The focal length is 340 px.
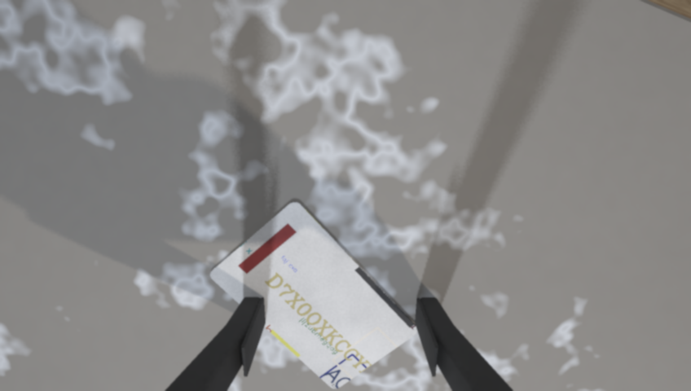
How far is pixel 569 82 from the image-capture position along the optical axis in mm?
130

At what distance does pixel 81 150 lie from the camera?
137 mm

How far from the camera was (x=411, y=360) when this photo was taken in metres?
0.17

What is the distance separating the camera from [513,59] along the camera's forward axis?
12.7 centimetres

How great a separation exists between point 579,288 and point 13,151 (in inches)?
9.80

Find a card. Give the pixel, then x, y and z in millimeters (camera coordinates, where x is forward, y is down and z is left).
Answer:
(314, 296), at (155, 46, 14)

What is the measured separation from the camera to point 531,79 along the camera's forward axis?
0.424 ft

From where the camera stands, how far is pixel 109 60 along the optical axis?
0.13 m

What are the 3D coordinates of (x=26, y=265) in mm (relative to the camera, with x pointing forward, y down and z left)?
(151, 31, 142)

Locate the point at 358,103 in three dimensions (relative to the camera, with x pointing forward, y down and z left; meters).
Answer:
(0.132, -0.036, -0.005)

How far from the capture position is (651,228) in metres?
0.15

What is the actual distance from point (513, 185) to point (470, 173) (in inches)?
0.75

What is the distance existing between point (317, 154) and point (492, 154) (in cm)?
7.1

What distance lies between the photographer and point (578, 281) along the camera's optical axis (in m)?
0.15
